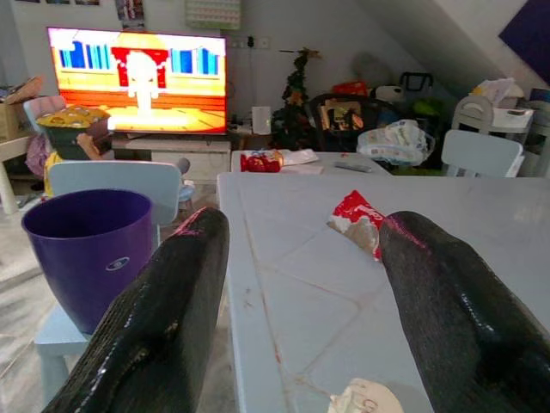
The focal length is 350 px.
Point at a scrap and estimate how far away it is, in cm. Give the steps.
Pixel: (364, 401)
Opposite edges: (331, 395), (394, 395)
Size in the image = 394 − 331 = 63 px
Real size ≈ 4.1 cm
Depth = focal length × real size / size in the image = 350 × 4.1 / 63 = 22.8 cm
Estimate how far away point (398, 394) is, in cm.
23.6
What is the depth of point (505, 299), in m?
0.06
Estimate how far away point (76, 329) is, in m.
0.87
